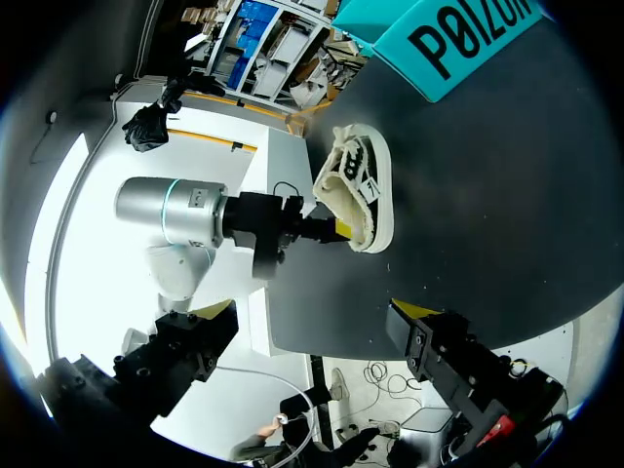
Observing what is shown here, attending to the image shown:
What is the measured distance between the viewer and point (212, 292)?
1423mm

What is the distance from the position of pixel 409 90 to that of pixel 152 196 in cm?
47.9

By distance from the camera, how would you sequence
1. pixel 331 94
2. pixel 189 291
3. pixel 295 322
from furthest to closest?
pixel 331 94
pixel 295 322
pixel 189 291

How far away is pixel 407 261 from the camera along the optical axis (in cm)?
29.4

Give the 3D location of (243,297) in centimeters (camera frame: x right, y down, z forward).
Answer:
(-58.1, 53.3, 155.1)

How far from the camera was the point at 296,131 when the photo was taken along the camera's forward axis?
2057mm

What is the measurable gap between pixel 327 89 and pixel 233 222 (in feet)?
7.379

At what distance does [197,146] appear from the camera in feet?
5.383

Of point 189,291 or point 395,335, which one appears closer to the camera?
point 395,335

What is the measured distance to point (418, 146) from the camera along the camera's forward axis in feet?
0.957

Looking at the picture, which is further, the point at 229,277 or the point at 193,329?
the point at 229,277

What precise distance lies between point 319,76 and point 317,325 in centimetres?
238.0

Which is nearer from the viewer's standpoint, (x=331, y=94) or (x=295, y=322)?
(x=295, y=322)

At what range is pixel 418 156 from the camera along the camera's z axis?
29.1cm

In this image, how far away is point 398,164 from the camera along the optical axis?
328 millimetres

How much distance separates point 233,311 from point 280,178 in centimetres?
45.9

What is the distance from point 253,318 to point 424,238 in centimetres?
146.0

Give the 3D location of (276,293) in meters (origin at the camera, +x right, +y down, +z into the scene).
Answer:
(-0.137, 0.221, 0.709)

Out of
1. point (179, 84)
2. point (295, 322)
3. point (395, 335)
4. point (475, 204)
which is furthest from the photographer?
point (179, 84)

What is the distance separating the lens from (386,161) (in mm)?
329

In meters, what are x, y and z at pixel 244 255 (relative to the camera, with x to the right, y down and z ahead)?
(-0.589, 0.197, 1.651)

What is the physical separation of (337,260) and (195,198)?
31.1cm

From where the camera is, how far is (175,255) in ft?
0.892
